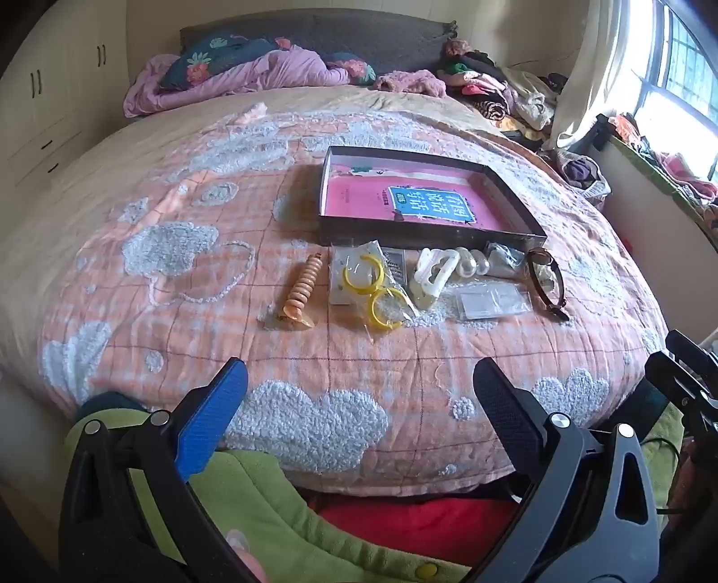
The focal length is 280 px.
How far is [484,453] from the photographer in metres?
0.20

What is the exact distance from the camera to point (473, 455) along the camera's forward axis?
0.20 meters

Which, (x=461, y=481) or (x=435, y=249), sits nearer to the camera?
(x=461, y=481)

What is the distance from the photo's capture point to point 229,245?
0.957ft

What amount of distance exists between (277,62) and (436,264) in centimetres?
151.6

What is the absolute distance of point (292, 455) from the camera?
19.4 centimetres

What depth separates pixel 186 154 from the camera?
49.7 cm

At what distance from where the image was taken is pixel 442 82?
1237 mm

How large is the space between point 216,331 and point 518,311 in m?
0.30

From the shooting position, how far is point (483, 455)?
8.05 inches

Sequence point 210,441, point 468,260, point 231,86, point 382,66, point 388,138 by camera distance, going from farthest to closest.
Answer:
point 382,66 > point 231,86 > point 388,138 > point 468,260 > point 210,441

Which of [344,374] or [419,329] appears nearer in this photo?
[344,374]

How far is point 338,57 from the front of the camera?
3.937 feet

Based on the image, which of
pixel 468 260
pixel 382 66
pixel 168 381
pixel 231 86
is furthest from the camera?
pixel 382 66

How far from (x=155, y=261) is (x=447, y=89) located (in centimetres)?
201.2

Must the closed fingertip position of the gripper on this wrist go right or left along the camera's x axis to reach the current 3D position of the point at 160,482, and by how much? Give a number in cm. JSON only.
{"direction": "left", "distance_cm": 4.6}

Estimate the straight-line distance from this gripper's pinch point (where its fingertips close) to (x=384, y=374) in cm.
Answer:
10.1

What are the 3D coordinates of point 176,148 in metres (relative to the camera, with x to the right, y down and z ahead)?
(-0.470, -0.354, 0.534)

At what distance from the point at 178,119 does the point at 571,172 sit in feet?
6.62

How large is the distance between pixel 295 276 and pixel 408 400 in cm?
16.2

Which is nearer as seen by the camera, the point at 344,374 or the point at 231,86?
the point at 344,374

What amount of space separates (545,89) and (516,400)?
2249 millimetres

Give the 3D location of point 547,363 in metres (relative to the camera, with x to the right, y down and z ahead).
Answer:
(0.196, 0.080, 0.230)

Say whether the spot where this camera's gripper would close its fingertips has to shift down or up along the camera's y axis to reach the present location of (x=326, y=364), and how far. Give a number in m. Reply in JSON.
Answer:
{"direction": "down", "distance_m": 0.030}

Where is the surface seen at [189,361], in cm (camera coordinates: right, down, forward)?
(-15.0, 6.7, 20.6)

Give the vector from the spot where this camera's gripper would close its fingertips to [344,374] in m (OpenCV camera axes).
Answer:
(-0.011, 0.037, 0.088)

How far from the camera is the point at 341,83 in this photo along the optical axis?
4.132ft
